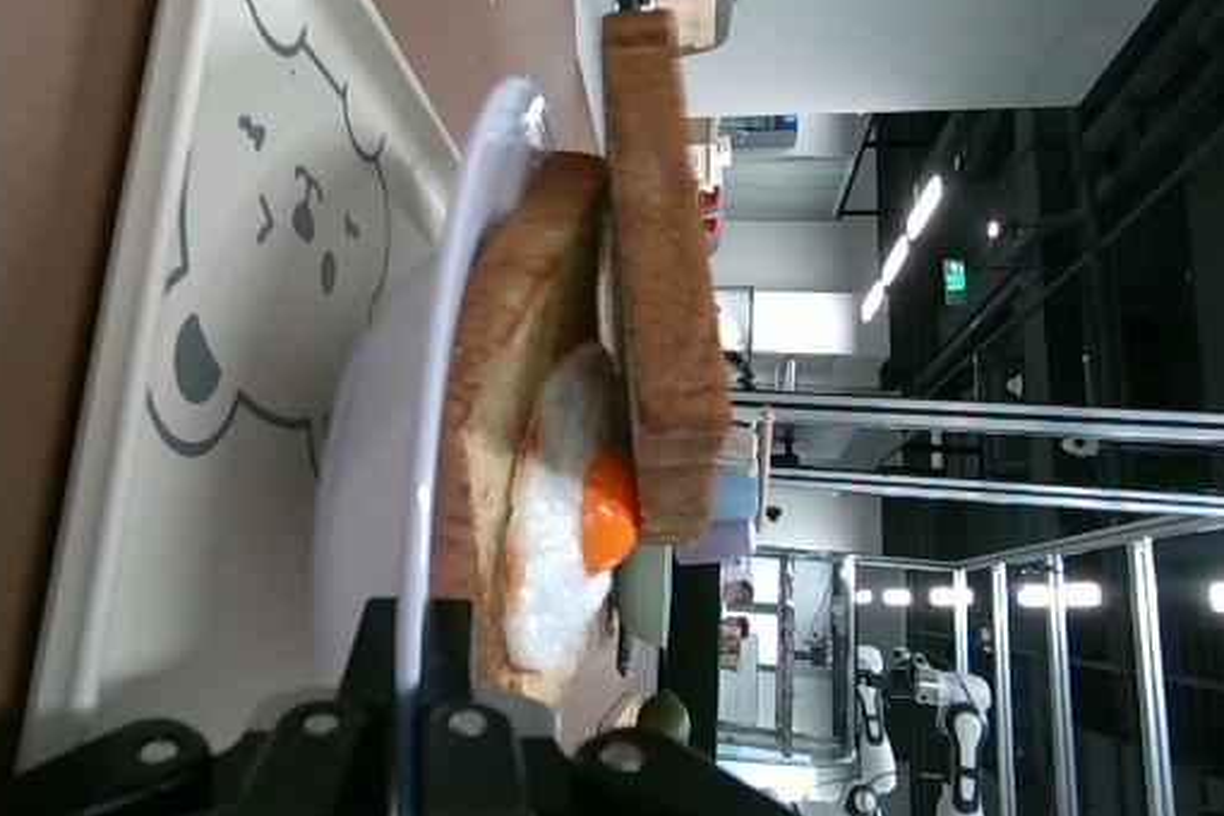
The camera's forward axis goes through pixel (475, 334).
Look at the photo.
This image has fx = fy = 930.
Q1. quick one: x, y, z of the egg slice from the camera in mm? axes x right, y down, z forward.
A1. (21, 43, 205)

